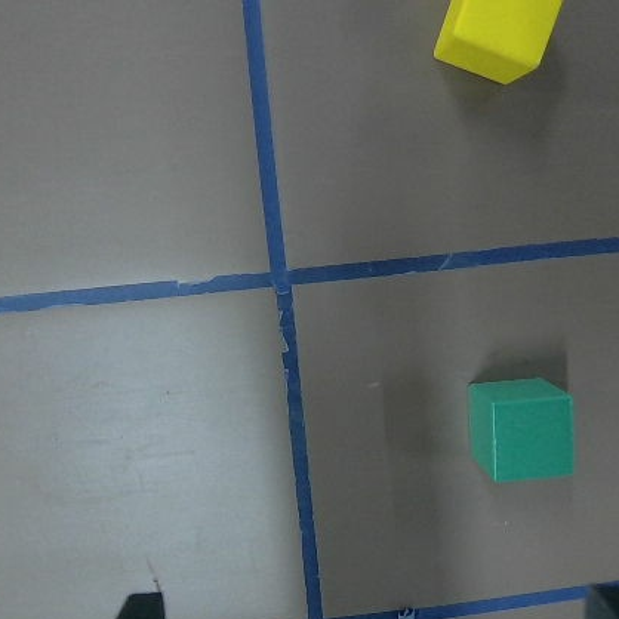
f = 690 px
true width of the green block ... 6.3 cm
